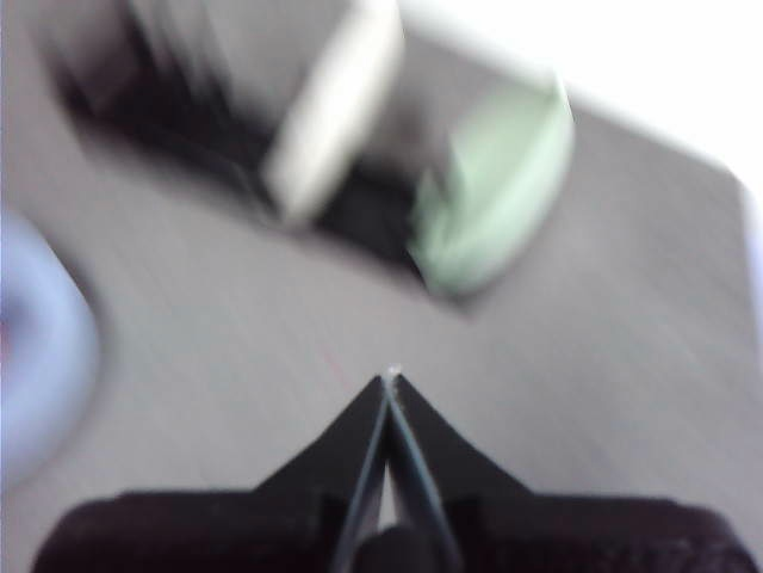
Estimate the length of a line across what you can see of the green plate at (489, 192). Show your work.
Actual size ≈ 21.9 cm
Edge pixels: (426, 286), (559, 81)
Size in pixels = √((559 - 426)² + (286 - 81)²) = 244 px
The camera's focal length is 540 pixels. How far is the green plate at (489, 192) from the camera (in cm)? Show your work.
Distance from the camera = focal length · actual size / size in pixels = 540 · 21.9 / 244 = 48.5 cm
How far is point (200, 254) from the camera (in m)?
0.496
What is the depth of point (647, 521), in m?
0.055
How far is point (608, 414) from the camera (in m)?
0.533
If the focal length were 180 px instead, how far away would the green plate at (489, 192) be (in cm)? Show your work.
Distance from the camera = focal length · actual size / size in pixels = 180 · 21.9 / 244 = 16.2 cm
